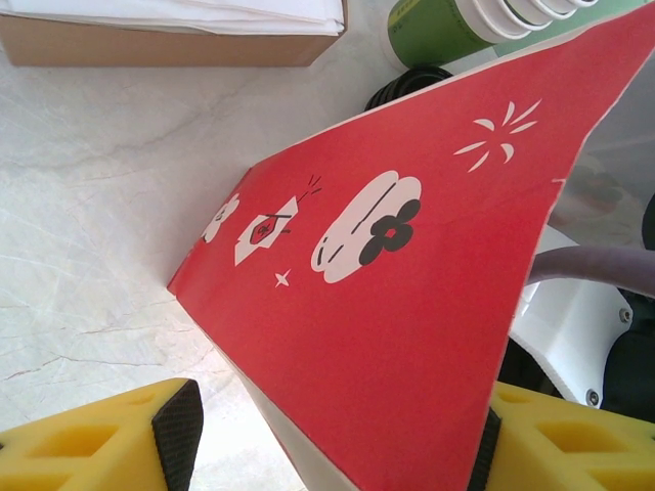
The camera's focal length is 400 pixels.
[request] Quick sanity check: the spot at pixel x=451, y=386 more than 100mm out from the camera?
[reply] no
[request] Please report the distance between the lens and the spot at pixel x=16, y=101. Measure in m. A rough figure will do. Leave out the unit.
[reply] 0.24
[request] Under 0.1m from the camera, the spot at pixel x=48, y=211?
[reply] no
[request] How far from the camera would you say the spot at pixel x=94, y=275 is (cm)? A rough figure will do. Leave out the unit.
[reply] 25
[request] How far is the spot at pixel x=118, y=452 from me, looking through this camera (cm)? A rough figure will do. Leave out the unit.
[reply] 6
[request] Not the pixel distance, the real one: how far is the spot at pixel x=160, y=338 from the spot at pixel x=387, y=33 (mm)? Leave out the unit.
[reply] 319
